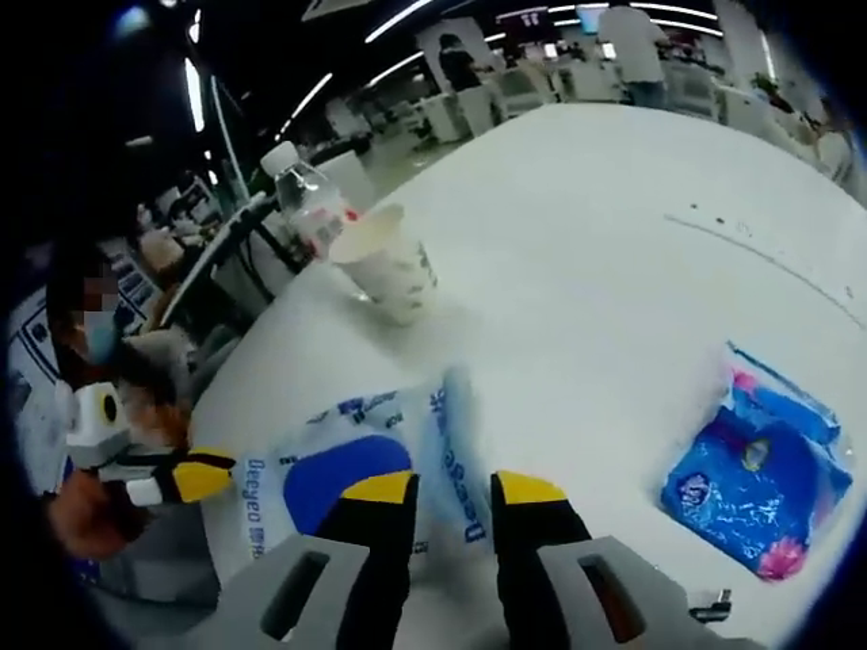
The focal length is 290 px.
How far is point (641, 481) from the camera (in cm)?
10.6
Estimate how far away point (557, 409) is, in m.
0.15
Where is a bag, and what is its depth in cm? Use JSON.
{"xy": [416, 429], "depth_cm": 16.4}
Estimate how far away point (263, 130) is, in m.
3.08
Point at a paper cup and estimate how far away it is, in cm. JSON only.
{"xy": [386, 263], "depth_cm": 18.1}
